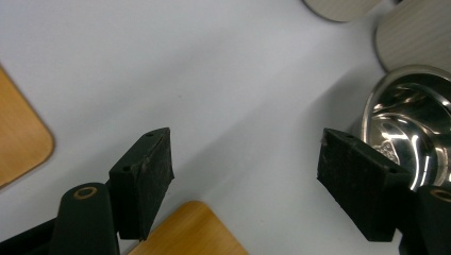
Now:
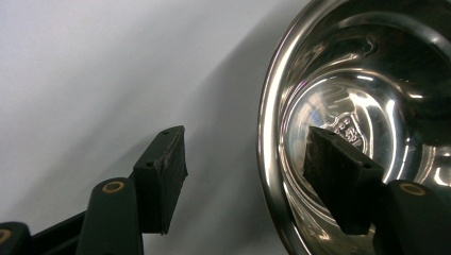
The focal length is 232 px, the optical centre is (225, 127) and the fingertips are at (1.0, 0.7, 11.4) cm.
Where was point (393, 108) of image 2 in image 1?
[416, 141]
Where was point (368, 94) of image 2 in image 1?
[402, 131]
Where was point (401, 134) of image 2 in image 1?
[422, 161]
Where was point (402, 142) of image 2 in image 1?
[422, 167]
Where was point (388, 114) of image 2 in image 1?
[414, 146]
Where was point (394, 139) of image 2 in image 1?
[417, 164]
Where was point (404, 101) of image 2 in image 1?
[427, 138]
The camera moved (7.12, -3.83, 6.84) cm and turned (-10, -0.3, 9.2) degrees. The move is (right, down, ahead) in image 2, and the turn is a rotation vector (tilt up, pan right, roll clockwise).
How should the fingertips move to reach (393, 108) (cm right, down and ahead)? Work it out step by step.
Match in image 1: (416, 141)
Lens distortion: small
Corrected for the turn = (416, 141) rotated by (10, 0.3, -9.2) degrees = (418, 69)
Shift in y = 69 - 108 = -39 px
Pixels from centre = 69 - 127 = -58 px
Depth = (focal length × move down - pixels from centre × move ahead) / shift = (232 × (-3.83) - (-58) × 6.84) / (-39) = (-888.56 - (-396.72)) / (-39) = -491.84 / (-39) = 12.6 cm
Right of the camera = (x - centre x) × depth / focal length = (393 - 225) × 12.6 / 232 = 9.1 cm
Down from the camera = (y - centre y) × depth / focal length = (108 - 127) × 12.6 / 232 = -1.0 cm
From the fingertips = (right, down, depth) - fingertips = (9.1, -1.0, 12.6) - (1.0, 0.7, 11.4) = (8.1, -1.7, 1.2) cm
Between the fingers? no
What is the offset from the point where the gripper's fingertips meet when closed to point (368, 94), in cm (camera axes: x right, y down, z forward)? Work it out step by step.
Match in image 1: (402, 131)
Lens distortion: small
Corrected for the turn = (402, 131) rotated by (10, 0.3, -9.2) degrees = (403, 61)
Shift in x = 403 - 368 = 35 px
Pixels from centre = 403 - 225 = 178 px
Depth = (focal length × move right - pixels from centre × move ahead) / shift = (232 × 7.12 - 178 × 6.84) / 35 = (1651.84 - 1217.52) / 35 = 434.32 / 35 = 12.4 cm
Right of the camera = (x - centre x) × depth / focal length = (368 - 225) × 12.4 / 232 = 7.6 cm
Down from the camera = (y - centre y) × depth / focal length = (94 - 127) × 12.4 / 232 = -1.8 cm
From the fingertips = (right, down, depth) - fingertips = (7.6, -1.8, 12.4) - (1.0, 0.7, 11.4) = (6.6, -2.5, 1.0) cm
Between the fingers? no
